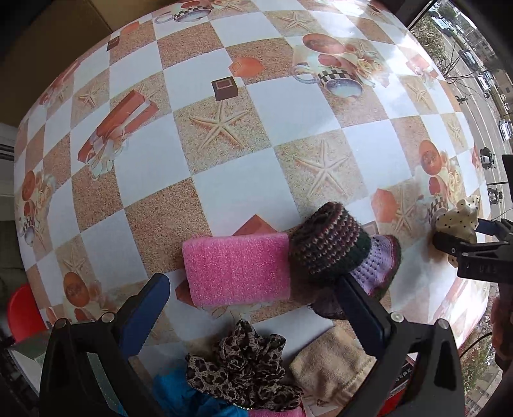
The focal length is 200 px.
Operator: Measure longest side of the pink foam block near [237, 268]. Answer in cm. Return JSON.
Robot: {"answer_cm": 6.8}
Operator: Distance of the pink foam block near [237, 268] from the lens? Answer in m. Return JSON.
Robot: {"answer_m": 0.121}
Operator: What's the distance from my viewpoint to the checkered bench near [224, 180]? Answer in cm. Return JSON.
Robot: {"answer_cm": 14.3}
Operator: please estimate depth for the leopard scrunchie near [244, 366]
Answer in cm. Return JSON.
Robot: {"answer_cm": 12.3}
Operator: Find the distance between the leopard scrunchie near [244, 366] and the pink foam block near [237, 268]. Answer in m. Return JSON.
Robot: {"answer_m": 0.085}
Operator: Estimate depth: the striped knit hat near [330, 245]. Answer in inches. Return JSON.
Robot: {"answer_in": 3.8}
